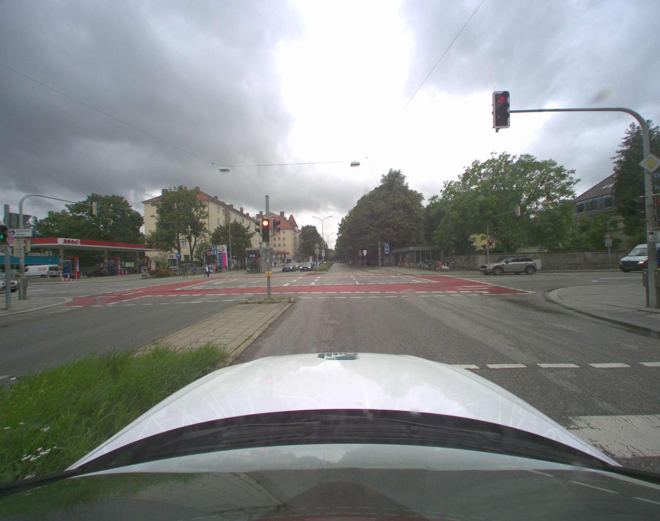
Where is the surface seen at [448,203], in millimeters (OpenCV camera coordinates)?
(12911, -6217, 28121)

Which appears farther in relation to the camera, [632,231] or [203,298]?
[632,231]

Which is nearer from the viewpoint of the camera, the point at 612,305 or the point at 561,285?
the point at 612,305

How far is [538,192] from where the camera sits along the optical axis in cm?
2608

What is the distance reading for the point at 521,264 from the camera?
20.8 meters

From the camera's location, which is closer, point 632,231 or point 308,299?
point 308,299

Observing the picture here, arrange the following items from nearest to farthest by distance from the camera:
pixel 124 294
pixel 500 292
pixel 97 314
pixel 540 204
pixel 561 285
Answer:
1. pixel 97 314
2. pixel 500 292
3. pixel 561 285
4. pixel 124 294
5. pixel 540 204

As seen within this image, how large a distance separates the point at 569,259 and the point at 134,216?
83186 mm

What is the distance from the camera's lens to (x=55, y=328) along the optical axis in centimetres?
669

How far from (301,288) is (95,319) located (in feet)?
27.0

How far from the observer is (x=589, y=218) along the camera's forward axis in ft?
120

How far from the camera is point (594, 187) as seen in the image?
4062 cm

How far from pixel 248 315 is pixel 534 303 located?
29.6 ft

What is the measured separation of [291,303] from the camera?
8.66 m

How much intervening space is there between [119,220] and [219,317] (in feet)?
233

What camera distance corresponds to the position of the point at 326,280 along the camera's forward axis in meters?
19.0

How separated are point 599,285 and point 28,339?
21122 mm

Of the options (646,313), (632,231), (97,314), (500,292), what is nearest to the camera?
(646,313)

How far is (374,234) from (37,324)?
42601 millimetres

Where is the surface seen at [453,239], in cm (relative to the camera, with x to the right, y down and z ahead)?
(1565, -259, 3251)

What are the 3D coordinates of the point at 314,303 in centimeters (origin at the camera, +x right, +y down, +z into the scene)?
(-73, 155, 877)

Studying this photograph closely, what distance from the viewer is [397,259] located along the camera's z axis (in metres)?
46.9

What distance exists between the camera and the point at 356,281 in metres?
17.7
